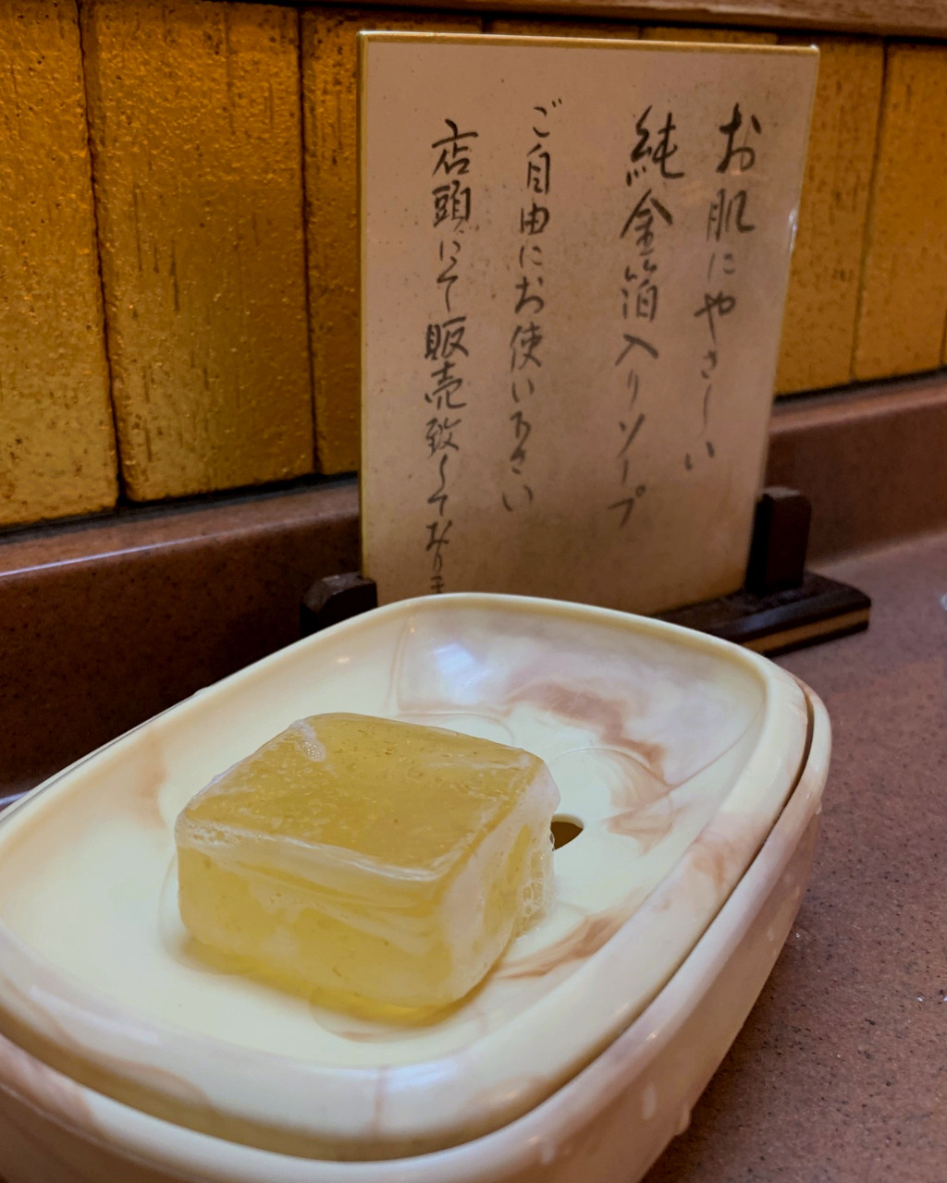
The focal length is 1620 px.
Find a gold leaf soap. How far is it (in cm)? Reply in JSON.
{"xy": [370, 860], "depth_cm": 32.0}
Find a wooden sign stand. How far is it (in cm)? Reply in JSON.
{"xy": [740, 615], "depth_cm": 51.7}
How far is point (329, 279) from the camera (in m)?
0.471
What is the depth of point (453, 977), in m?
0.317
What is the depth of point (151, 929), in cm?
33.9
